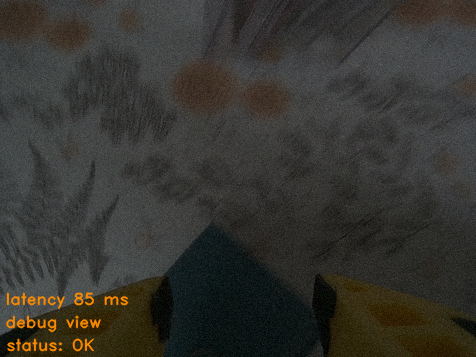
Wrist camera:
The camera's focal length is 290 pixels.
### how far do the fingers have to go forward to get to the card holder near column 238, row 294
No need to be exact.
42 millimetres

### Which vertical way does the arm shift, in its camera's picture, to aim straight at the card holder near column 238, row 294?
Down

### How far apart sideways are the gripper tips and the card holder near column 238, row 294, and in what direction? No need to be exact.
2 millimetres to the left

